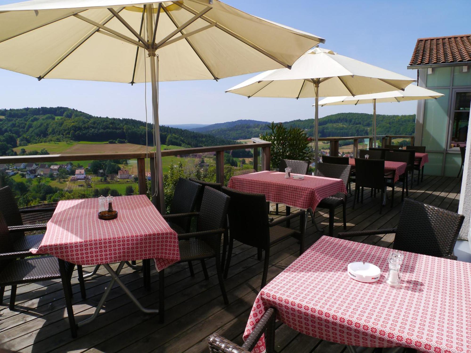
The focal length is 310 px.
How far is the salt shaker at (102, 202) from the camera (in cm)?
253.9
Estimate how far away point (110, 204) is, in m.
2.537
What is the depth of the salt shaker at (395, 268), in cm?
146.8
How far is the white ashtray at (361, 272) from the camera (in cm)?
154.5
